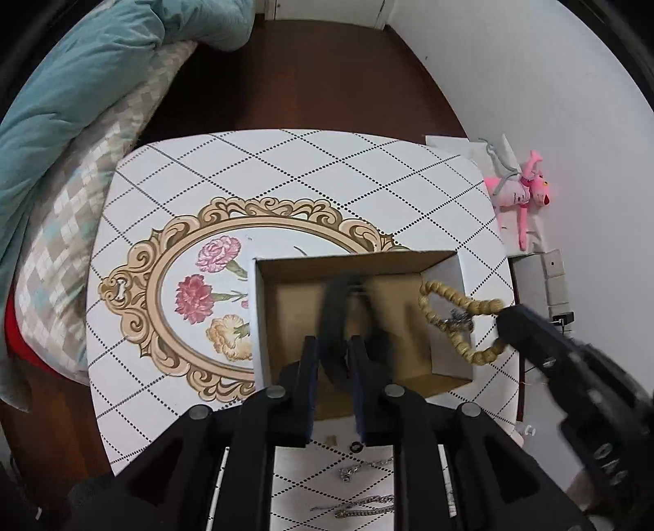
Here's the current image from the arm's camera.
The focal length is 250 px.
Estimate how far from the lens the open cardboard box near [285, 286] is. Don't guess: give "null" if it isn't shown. Its depth is about 24.3 cm.
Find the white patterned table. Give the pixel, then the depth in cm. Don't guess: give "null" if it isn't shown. [285, 172], 27.4 cm
